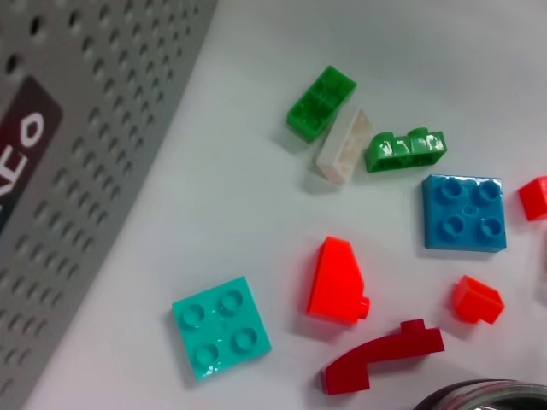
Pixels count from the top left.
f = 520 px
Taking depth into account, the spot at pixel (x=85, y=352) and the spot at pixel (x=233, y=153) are 4.1 inches apart.
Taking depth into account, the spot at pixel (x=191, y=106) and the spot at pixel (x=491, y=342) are 6.6 inches apart.
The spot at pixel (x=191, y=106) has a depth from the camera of 9.6 inches.
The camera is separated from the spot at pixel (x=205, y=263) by 8.7 inches.
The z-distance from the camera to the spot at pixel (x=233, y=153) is 9.4 inches.
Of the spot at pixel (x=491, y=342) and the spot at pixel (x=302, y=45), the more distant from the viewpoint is the spot at pixel (x=302, y=45).
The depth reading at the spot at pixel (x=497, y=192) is 8.7 inches.
